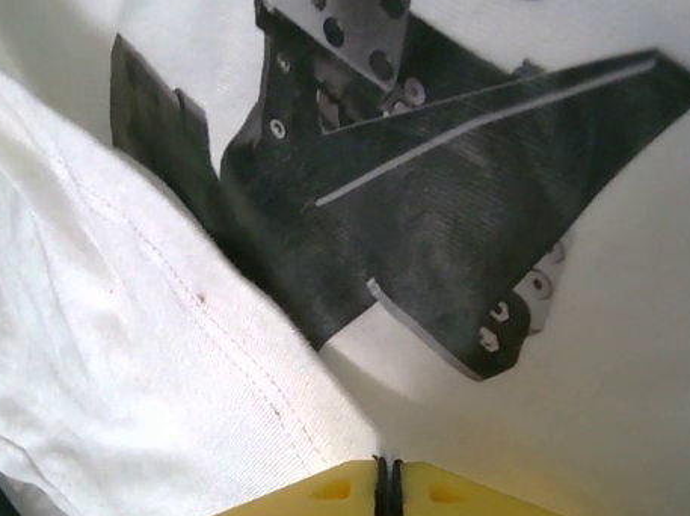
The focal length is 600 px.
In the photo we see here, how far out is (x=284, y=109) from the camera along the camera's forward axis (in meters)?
0.095

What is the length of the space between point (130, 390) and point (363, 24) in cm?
12.7

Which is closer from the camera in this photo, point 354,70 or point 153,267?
point 354,70

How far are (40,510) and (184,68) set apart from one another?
34.0 cm

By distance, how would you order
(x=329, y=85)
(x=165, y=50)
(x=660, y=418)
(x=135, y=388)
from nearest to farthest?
(x=660, y=418) < (x=329, y=85) < (x=165, y=50) < (x=135, y=388)

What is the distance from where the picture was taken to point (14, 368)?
238mm

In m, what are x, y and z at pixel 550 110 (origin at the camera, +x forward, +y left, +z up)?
(0.065, -0.023, 0.016)

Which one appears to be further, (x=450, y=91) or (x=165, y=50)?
(x=165, y=50)

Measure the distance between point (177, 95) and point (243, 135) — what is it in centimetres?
2.0

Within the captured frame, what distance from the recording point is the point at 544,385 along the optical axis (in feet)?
0.249

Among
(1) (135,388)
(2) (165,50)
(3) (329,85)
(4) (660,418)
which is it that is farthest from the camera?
(1) (135,388)

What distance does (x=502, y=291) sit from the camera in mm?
76

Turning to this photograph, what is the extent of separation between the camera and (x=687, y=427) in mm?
64

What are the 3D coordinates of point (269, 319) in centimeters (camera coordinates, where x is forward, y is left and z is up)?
(11.3, 1.4, -1.2)

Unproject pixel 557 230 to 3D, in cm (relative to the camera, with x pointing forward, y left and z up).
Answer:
(6.8, -2.5, 0.3)

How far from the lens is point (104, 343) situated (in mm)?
166

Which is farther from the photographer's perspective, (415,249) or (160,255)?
(160,255)

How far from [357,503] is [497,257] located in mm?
36

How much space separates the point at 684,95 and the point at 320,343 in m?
0.070

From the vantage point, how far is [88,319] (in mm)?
167

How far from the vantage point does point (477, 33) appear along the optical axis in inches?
2.71

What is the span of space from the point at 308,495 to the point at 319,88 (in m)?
0.057

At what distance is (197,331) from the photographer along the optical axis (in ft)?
0.424
